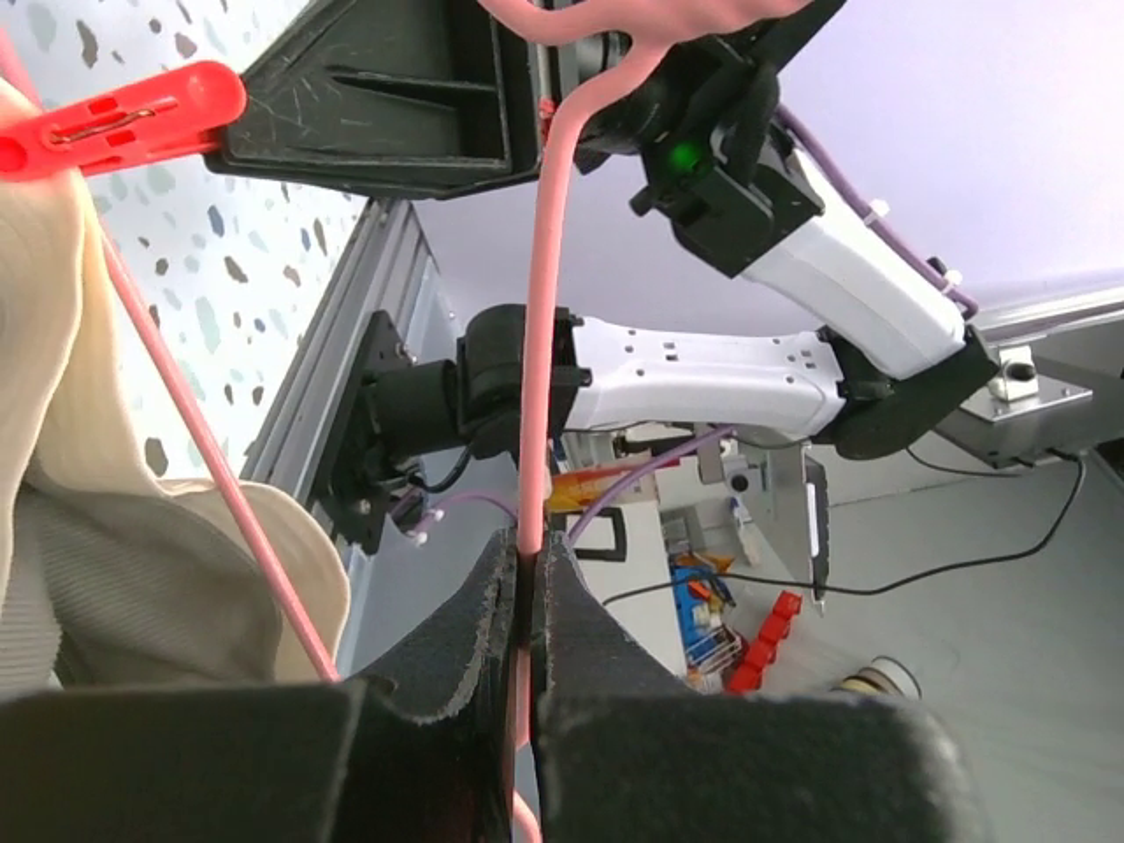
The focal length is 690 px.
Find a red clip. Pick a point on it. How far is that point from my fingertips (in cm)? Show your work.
Where the fingertips would meet: pixel (535, 540), depth ≈ 14.8 cm
Red clip: pixel (162, 118), depth ≈ 13.5 cm
Forward = object depth - fingertip depth = 13.5 - 14.8 = -1.3 cm
Right of the fingertips ≈ -7.4 cm
Down from the fingertips ≈ -8.6 cm
Distance = sqrt(forward^2 + right^2 + down^2) = sqrt((-1.3)^2 + (-7.4)^2 + (-8.6)^2) = 11.4 cm
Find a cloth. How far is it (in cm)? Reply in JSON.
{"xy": [130, 578], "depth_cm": 20.6}
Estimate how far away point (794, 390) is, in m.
0.47
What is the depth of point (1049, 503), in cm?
281.4
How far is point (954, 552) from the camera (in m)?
2.71
